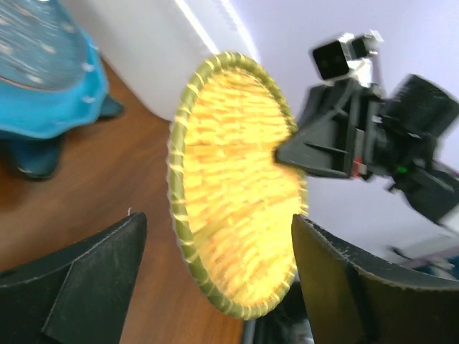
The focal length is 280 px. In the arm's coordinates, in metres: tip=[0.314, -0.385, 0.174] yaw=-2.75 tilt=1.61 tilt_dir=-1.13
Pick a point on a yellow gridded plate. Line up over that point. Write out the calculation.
Yellow gridded plate: pixel (234, 200)
Spot straight below the gripper: (201, 229)
Gap right in the image ≈ 0.024 m
Gap up in the image ≈ 0.034 m
Image right, in the arm's axes = (cos(yaw), sin(yaw)) = (cos(-2.75), sin(-2.75)) = (-0.924, -0.382)
Image up, in the arm's axes = (-sin(yaw), cos(yaw)) = (0.382, -0.924)
Move = gap right × image right + gap up × image up = 0.024 × (-0.924, -0.382) + 0.034 × (0.382, -0.924) = (-0.009, -0.041) m
Target = tip + move = (0.314, -0.385) + (-0.009, -0.041) = (0.305, -0.426) m
Distance to move = √((-0.009)² + (-0.041)²) = 0.042 m
Lined up to begin with (within 0.02 m)? 0.042 ≥ 0.02, so no
